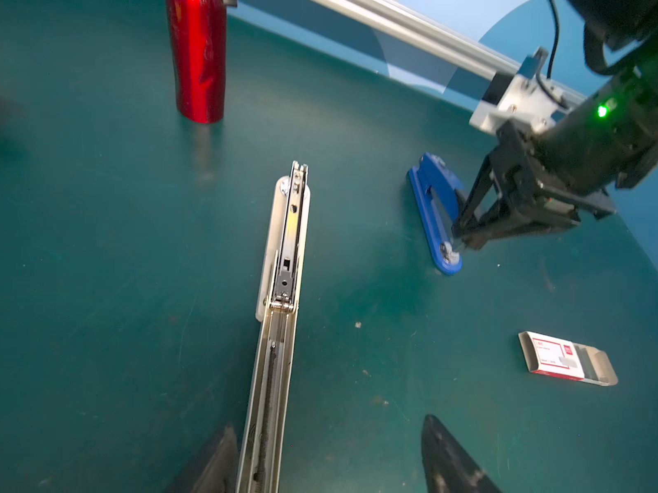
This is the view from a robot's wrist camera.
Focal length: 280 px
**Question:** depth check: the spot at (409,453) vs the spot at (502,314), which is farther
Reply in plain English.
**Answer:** In this photo, of the spot at (409,453) and the spot at (502,314), the more distant one is the spot at (502,314).

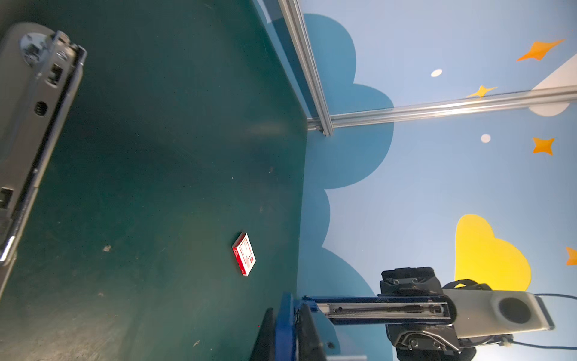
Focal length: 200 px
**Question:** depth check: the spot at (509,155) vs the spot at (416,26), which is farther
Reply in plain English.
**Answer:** In this photo, of the spot at (509,155) and the spot at (416,26), the more distant one is the spot at (509,155).

